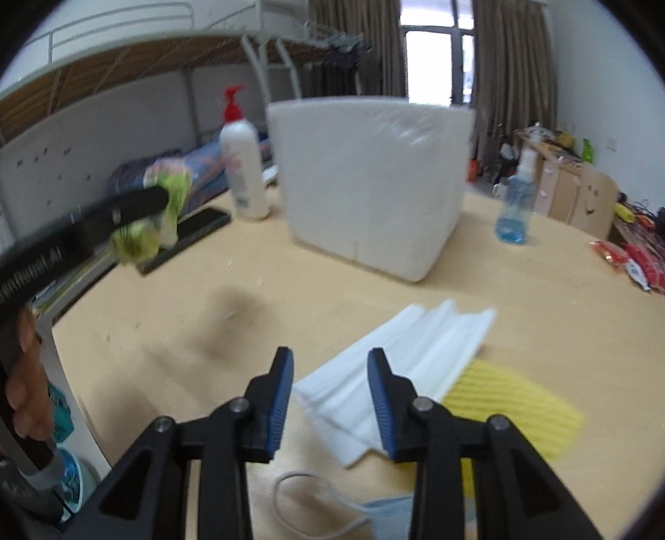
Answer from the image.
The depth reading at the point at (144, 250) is 0.13 m.
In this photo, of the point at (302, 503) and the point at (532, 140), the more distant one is the point at (532, 140).
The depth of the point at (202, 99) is 2.02 m.
